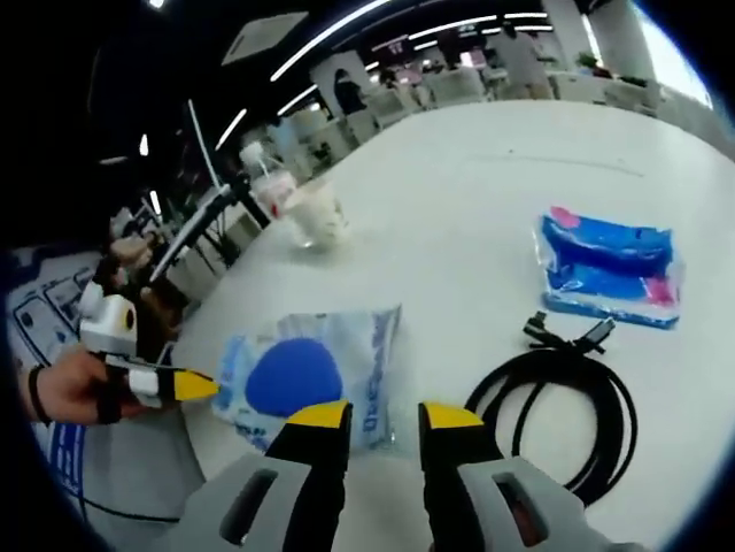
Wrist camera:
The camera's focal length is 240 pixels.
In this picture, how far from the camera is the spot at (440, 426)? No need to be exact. 3 inches
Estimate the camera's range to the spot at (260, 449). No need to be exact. 6 inches
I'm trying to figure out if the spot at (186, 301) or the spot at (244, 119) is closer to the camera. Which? the spot at (186, 301)
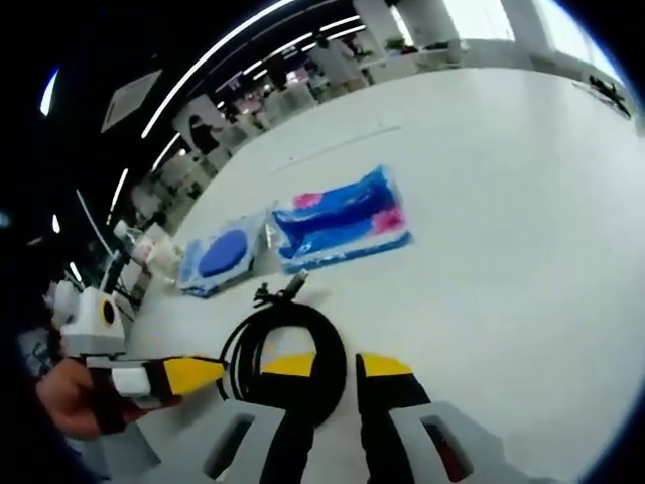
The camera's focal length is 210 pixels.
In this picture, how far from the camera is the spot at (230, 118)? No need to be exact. 82 inches
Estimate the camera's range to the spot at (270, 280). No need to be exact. 9 inches
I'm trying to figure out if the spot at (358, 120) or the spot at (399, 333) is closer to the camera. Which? the spot at (399, 333)
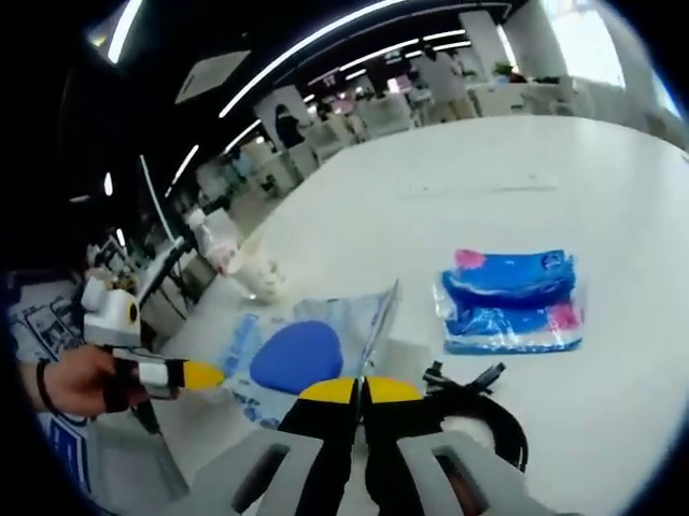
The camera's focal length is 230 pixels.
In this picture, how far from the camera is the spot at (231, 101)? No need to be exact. 122 inches
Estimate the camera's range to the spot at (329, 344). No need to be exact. 6 inches
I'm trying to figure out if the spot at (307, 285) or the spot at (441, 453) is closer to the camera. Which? the spot at (441, 453)
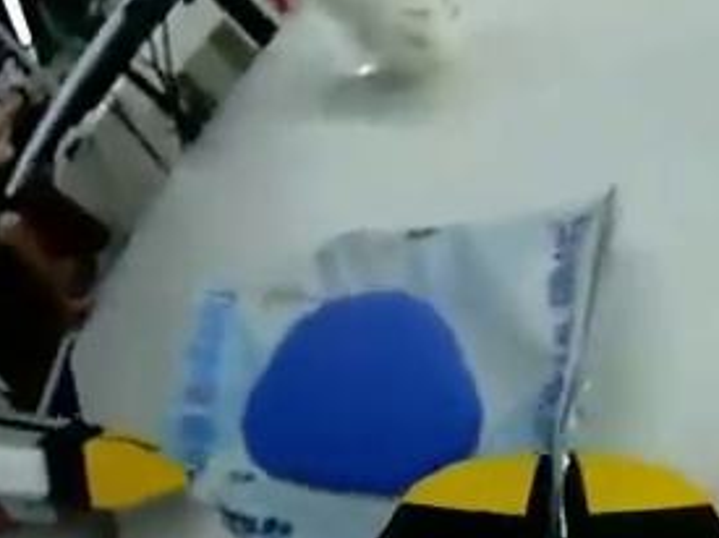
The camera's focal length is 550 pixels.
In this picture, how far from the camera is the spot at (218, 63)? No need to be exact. 73 inches
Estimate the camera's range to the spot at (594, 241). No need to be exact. 6 inches
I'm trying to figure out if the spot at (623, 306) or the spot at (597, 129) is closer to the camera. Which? the spot at (623, 306)
